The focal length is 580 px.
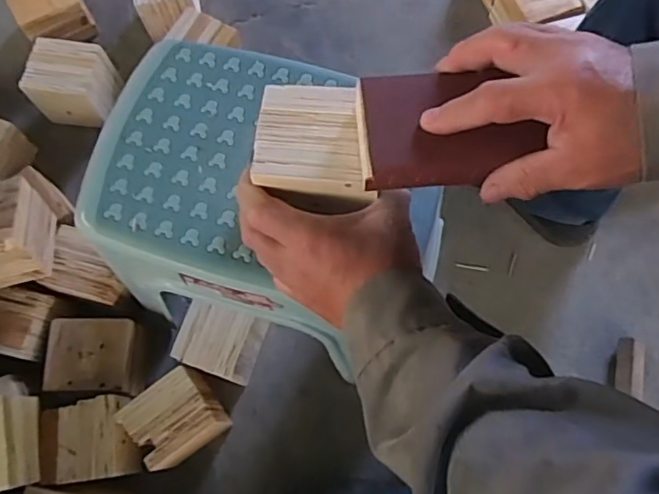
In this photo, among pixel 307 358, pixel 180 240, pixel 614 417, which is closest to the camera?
pixel 614 417

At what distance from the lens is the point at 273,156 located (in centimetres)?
41.3

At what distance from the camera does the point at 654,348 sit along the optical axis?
75.1cm

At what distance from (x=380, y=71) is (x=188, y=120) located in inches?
17.81

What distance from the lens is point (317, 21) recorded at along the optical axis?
0.941 m

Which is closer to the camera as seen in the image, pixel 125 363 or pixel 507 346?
pixel 507 346

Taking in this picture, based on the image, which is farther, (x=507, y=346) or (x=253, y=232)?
(x=253, y=232)

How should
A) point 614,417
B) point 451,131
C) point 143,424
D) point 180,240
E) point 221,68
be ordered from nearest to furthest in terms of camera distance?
point 614,417
point 451,131
point 180,240
point 221,68
point 143,424

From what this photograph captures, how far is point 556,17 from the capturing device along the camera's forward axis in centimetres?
82.6

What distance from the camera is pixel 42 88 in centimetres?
80.7

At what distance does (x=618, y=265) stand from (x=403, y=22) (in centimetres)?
51.0

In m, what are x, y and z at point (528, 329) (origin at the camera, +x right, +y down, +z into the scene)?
(0.265, 0.111, 0.763)

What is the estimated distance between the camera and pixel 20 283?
0.709 metres

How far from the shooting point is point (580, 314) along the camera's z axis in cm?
77.0

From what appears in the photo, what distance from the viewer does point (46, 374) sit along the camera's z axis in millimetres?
697

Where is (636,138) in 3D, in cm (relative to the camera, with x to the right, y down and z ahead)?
(17.0, -6.0, 31.7)

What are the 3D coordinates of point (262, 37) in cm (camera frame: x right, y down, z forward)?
(-10.4, -32.9, 91.1)

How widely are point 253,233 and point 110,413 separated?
0.367m

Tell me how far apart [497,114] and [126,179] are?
1.078 ft

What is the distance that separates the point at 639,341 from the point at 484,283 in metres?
0.216

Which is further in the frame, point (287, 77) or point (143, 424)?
point (143, 424)

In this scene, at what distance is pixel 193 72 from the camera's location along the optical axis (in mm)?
547

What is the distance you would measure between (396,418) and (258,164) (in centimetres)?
19.6
